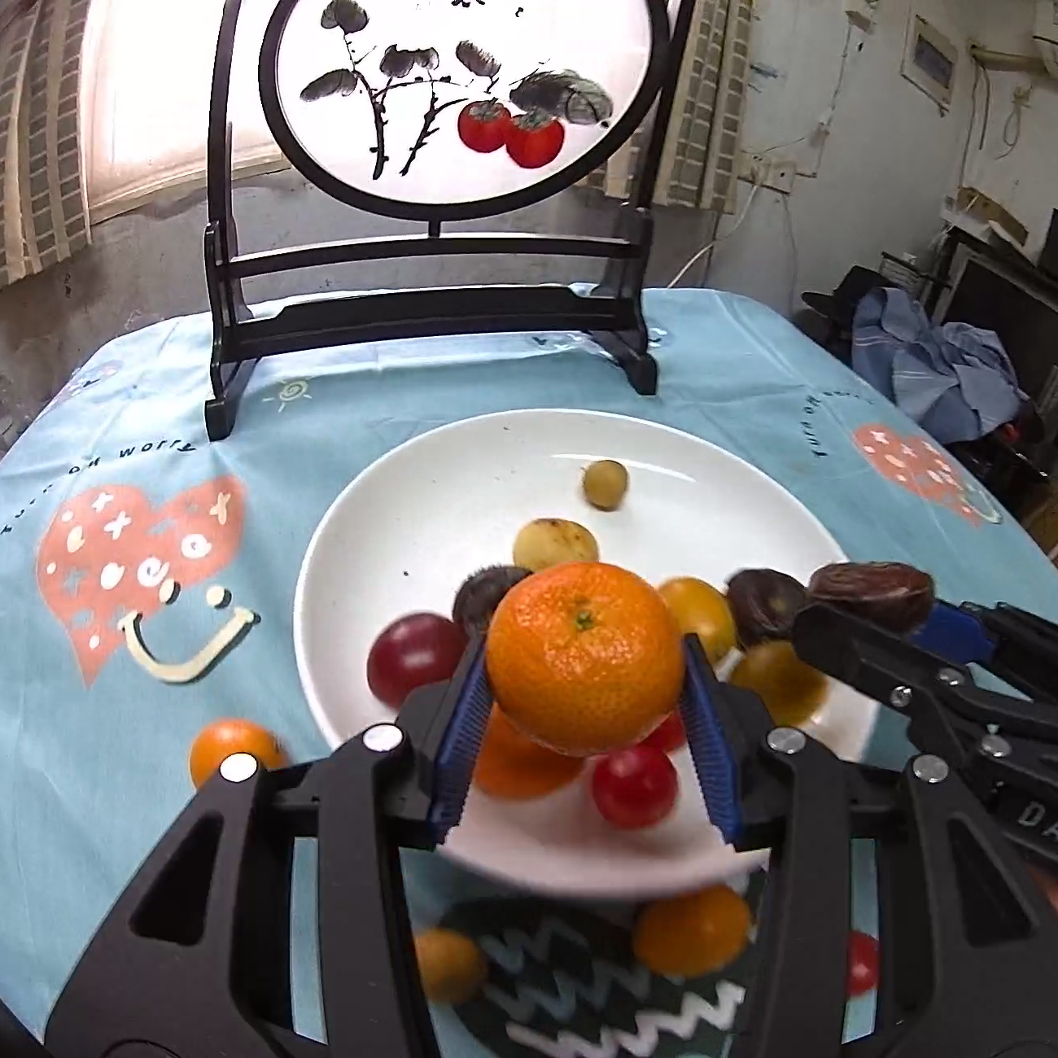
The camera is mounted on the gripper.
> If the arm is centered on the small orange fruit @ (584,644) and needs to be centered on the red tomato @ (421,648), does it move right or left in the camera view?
Left
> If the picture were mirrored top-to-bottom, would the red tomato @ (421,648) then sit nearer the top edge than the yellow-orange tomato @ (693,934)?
No
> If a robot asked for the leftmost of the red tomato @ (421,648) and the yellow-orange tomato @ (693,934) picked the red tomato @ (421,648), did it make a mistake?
No
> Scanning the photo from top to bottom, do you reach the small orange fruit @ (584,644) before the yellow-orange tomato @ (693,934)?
Yes
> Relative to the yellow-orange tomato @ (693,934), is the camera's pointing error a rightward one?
No
